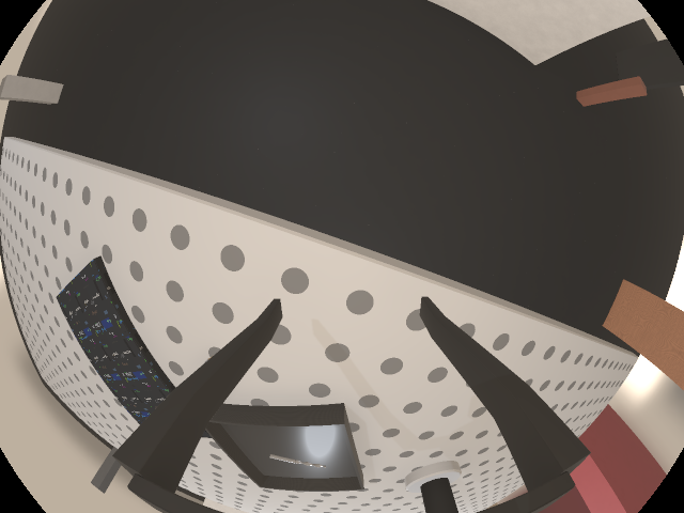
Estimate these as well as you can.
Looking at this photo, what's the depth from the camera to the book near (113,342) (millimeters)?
roughly 176 millimeters
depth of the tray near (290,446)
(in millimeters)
roughly 220 millimeters
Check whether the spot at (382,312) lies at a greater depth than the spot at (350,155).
no
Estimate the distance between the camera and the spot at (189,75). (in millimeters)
roughly 655 millimeters
